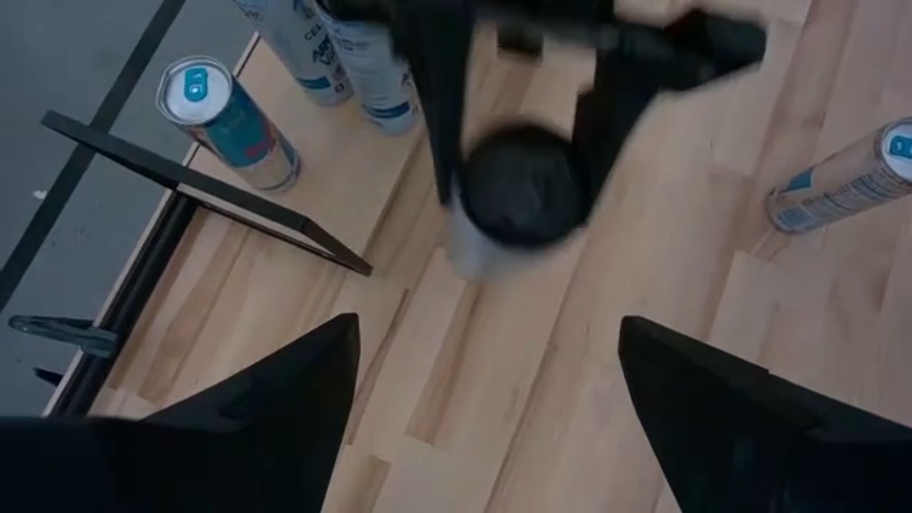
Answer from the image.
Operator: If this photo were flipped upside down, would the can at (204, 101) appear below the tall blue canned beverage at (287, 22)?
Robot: no
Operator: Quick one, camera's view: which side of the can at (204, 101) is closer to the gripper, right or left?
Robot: right
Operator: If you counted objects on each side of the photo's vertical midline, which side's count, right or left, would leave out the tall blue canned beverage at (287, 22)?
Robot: right
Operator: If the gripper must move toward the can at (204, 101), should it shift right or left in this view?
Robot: left
